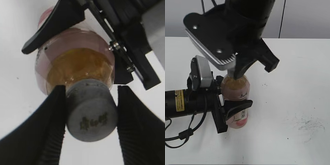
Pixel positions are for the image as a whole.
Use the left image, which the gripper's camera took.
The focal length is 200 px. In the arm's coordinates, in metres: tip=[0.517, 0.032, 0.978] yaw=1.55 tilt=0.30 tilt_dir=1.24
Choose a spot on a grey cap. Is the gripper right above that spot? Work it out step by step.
Grey cap: pixel (91, 113)
Spot straight below the gripper: (92, 102)
Error right in the image ~ -0.005 m
Error up in the image ~ 0.006 m, after correcting for the viewing angle (in raw pixels, the point is below the landing spot)
Image right, in the arm's axes = (cos(yaw), sin(yaw)) = (cos(1.55), sin(1.55)) = (0.021, 1.000)
Image up, in the arm's axes = (-sin(yaw), cos(yaw)) = (-1.000, 0.021)
Move = error right * image right + error up * image up = -0.005 * (0.021, 1.000) + 0.006 * (-1.000, 0.021) = (-0.006, -0.005) m
Target = tip + move = (0.517, 0.032) + (-0.006, -0.005) = (0.511, 0.027) m
Length of the move = sqrt((-0.006)**2 + (-0.005)**2) = 0.008 m
Lined up (within 0.02 m)? 0.008 < 0.02, so yes
